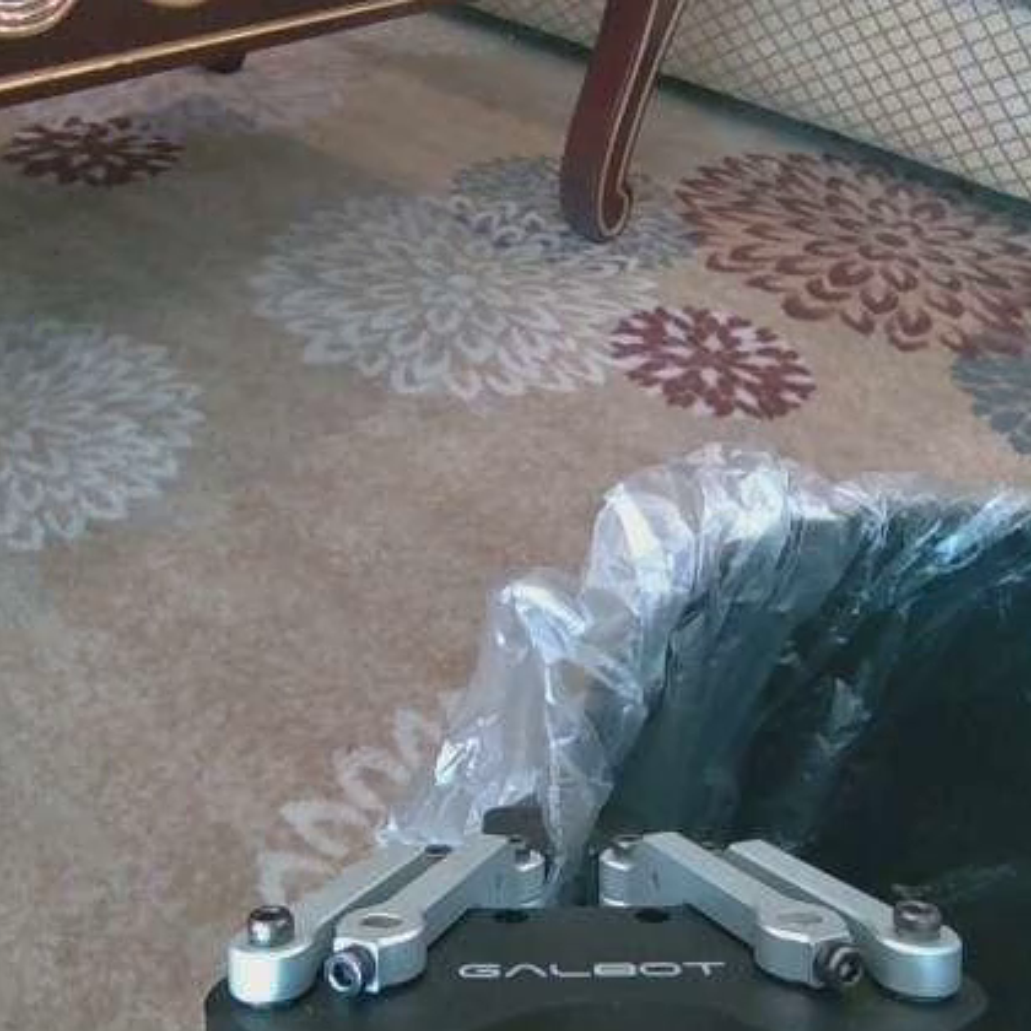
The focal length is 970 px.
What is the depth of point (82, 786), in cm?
58.7
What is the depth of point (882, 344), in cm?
108.4
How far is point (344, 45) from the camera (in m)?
1.574
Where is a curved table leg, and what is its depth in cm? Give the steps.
Location: (639, 35)
Edges: (579, 104), (643, 121)
Span in pixels = sqrt((643 - 579)^2 + (121 - 104)^2) = 66 px
Real span: about 7.6 cm
Depth = focal length * real span / span in pixels = 970 * 7.6 / 66 = 111.7 cm
